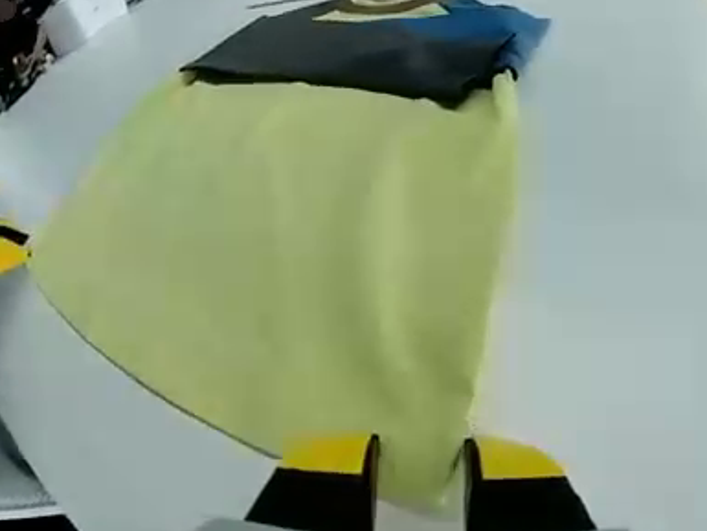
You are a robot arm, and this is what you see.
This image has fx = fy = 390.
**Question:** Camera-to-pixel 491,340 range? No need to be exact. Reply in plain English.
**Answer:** About 5 inches.

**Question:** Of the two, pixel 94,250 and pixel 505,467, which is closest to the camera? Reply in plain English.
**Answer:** Going with pixel 505,467.

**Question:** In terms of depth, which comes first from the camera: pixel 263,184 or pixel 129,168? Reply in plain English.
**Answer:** Pixel 263,184 is closest.

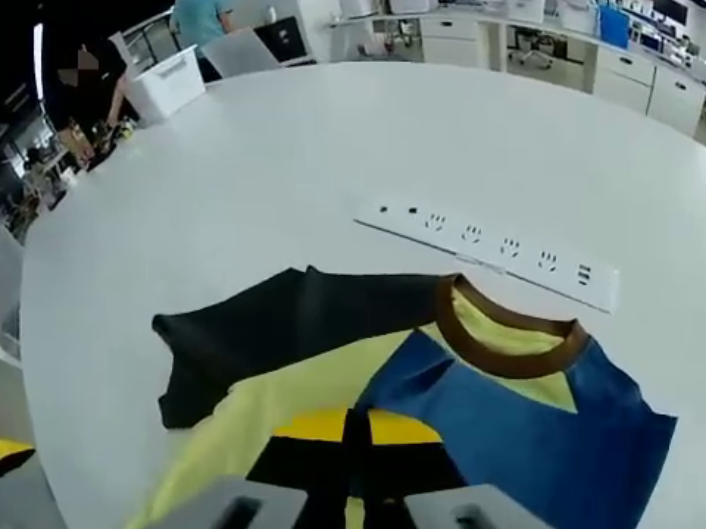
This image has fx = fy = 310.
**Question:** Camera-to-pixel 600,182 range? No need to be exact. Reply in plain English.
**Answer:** About 13 inches.

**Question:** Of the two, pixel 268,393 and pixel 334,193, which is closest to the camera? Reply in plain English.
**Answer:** Going with pixel 268,393.

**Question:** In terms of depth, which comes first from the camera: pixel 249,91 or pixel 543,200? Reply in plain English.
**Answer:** Pixel 543,200 is closest.

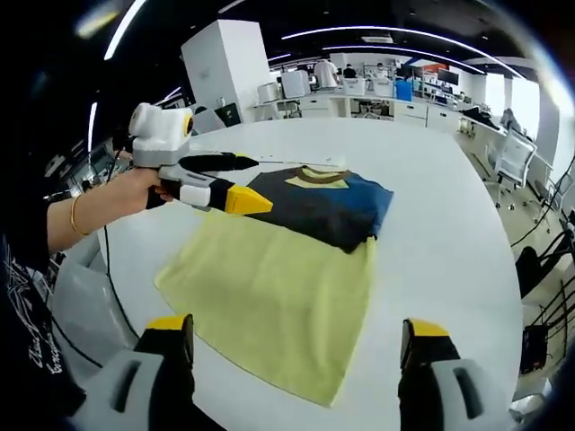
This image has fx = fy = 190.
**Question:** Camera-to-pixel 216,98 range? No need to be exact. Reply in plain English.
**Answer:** About 89 inches.

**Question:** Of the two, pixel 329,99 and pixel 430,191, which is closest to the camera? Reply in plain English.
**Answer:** Going with pixel 430,191.

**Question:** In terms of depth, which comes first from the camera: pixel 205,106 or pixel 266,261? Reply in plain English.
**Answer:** Pixel 266,261 is closest.

